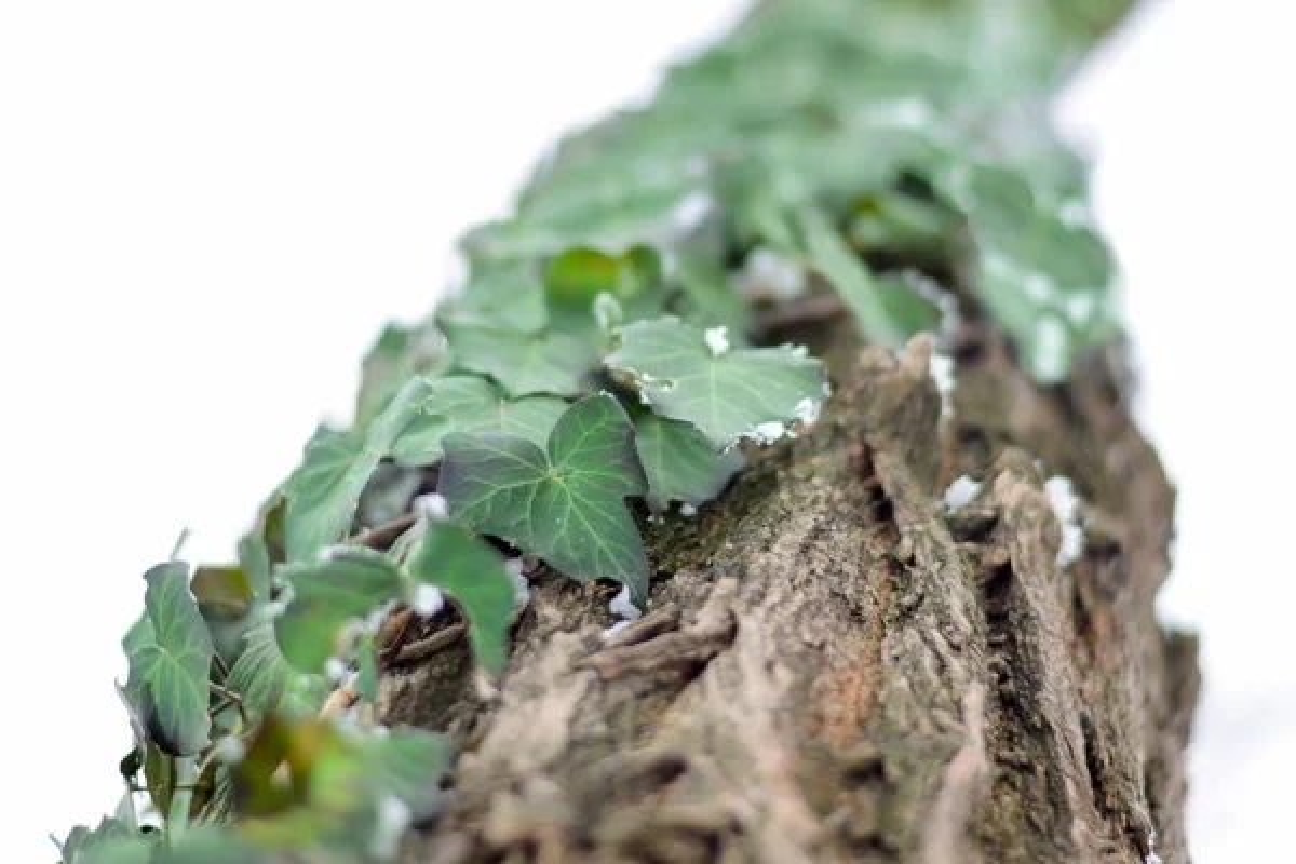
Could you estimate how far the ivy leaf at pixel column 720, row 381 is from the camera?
31.2 cm.
